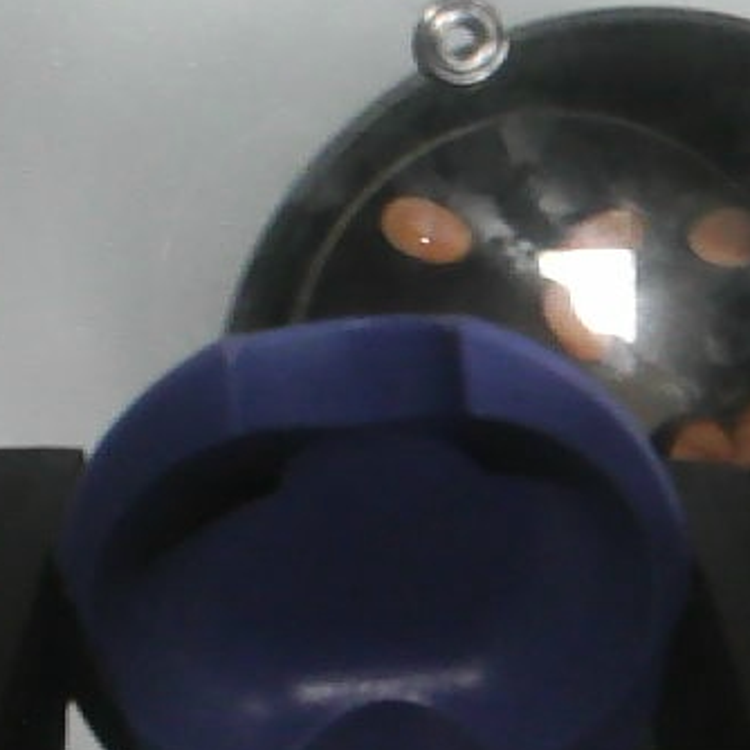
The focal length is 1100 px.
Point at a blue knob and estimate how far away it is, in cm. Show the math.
Location: (376, 555)
Opposite edges: (63, 577), (688, 577)
Size in pixels = 688 - 63 = 625 px
True size ≈ 5.3 cm
Depth = focal length × true size / size in pixels = 1100 × 5.3 / 625 = 9.3 cm
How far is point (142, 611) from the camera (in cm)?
9.4
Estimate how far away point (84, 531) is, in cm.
9.1
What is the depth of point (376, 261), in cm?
30.9
